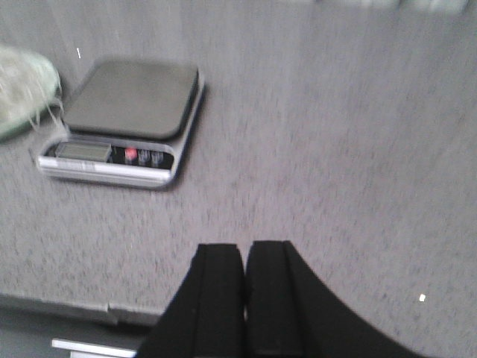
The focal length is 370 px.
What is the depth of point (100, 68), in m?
0.473
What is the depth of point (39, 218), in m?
0.366
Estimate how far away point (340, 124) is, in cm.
46.6
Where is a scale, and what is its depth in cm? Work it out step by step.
Location: (128, 119)
Endpoints: (64, 115), (190, 128)
Size in pixels = sqrt((190 - 64)^2 + (128 - 115)^2) = 127 px
Real size: about 14.0 cm
Depth = focal length * real size / size in pixels = 370 * 14.0 / 127 = 40.8 cm
